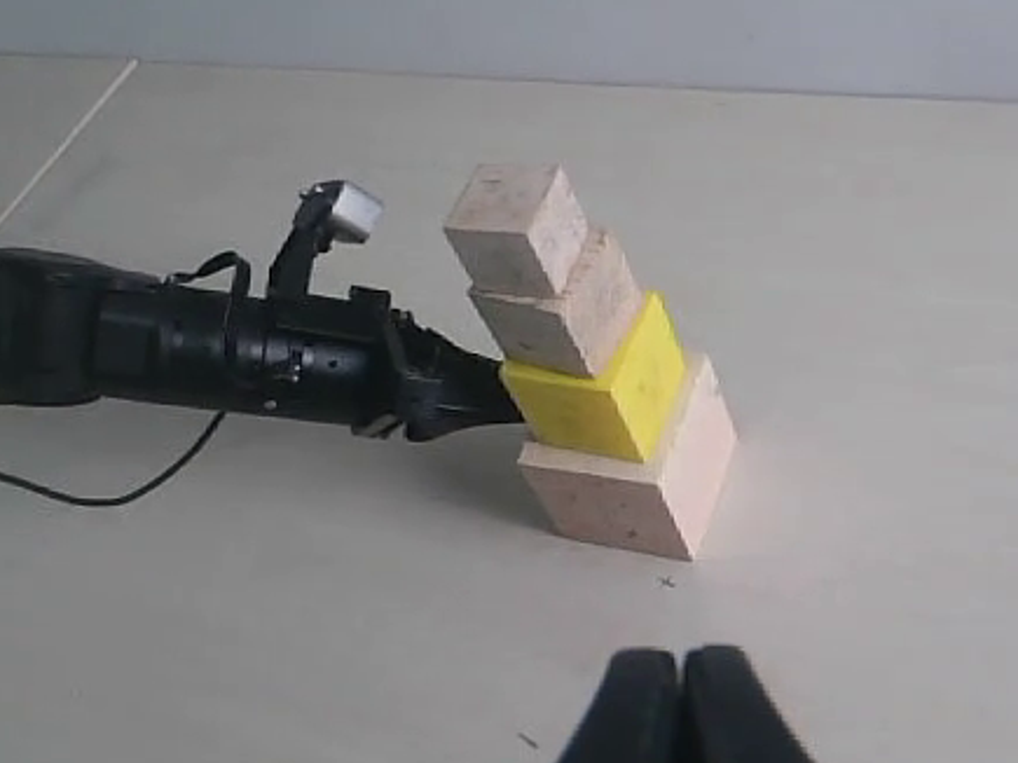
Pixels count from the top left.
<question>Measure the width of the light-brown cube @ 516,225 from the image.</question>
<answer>5.8 centimetres</answer>
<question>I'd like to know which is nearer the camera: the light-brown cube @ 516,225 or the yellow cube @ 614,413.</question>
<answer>the light-brown cube</answer>
